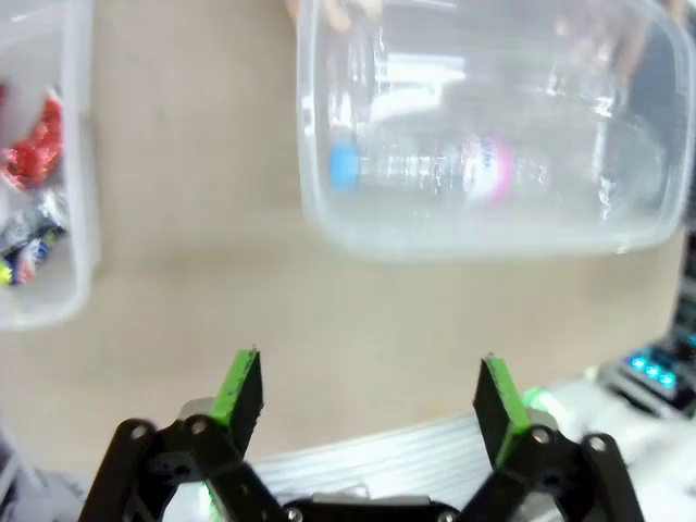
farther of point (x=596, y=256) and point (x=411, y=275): Point (x=596, y=256).
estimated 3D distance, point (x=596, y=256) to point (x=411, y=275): 12.3 inches.
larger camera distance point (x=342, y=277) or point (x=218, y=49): Point (x=342, y=277).
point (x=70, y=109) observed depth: 9.8 inches.
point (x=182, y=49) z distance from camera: 12.5 inches.
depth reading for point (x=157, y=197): 13.8 inches.
